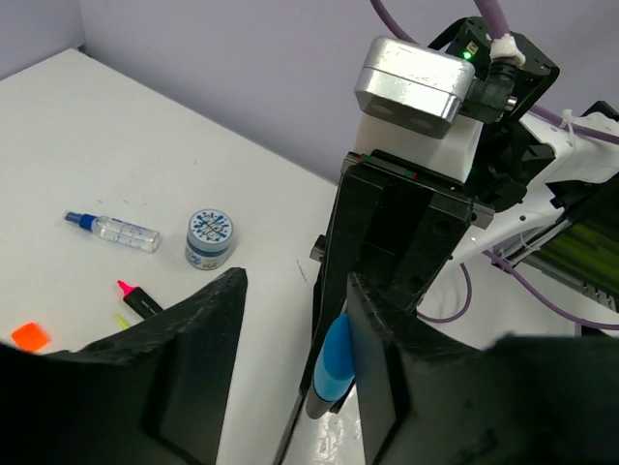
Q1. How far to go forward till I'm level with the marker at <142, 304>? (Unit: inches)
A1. 6.5

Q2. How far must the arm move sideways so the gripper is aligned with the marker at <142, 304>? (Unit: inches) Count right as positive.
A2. -8.5

